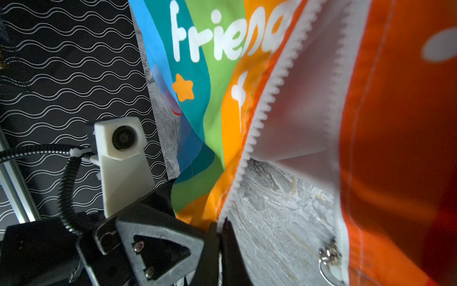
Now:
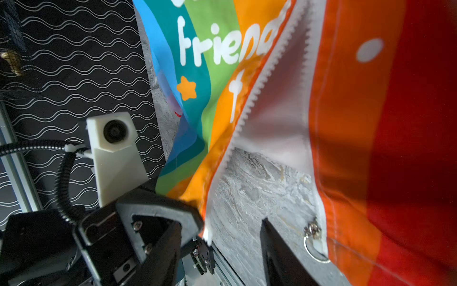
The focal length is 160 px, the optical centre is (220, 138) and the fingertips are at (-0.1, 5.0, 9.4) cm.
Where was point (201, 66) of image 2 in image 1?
[199, 62]
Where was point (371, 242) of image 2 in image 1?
[408, 280]
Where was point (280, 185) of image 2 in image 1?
[291, 198]
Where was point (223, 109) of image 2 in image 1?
[229, 120]
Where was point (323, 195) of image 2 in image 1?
[349, 221]
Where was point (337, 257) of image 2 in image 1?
out of view
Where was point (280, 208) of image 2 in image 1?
[290, 222]
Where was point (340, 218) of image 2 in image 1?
[368, 248]
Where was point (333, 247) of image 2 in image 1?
[357, 278]
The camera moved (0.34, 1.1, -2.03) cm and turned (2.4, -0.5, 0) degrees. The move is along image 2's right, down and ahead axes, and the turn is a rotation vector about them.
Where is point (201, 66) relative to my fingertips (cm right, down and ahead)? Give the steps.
In image 1: (199, 62)
Lens distortion: small
With the camera's turn undone = (199, 62) rotated by (-2.4, 0.5, 0) degrees = (201, 70)
Parallax in y = 70 - 66 = 4 px, too small to triangulate
Depth by eye ≈ 15.4 cm
Right of the camera ≈ -1.8 cm
Down from the camera ≈ -6.5 cm
Offset = (right, down, depth) - fingertips = (-1.8, -6.5, 15.4) - (-0.1, 5.0, 9.4) = (-1.7, -11.5, 6.0) cm
Between the fingers? no
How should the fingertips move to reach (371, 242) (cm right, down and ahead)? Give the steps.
In image 1: (408, 280)
Lens distortion: small
With the camera's turn undone = (408, 280) rotated by (-2.4, 0.5, 0) degrees = (419, 294)
Parallax in y = 294 - 242 = 52 px
Pixels from centre = 294 - 138 = 156 px
Depth = (focal length × move down - pixels from centre × move ahead) / parallax = (160 × 1.1 - 156 × (-2.03)) / 52 = (176 - (-316.68)) / 52 = 492.68 / 52 = 9.5 cm
Right of the camera ≈ 9.0 cm
Down from the camera ≈ 5.8 cm
Offset = (right, down, depth) - fingertips = (9.0, 5.8, 9.5) - (-0.1, 5.0, 9.4) = (9.1, 0.8, 0.1) cm
Between the fingers? no
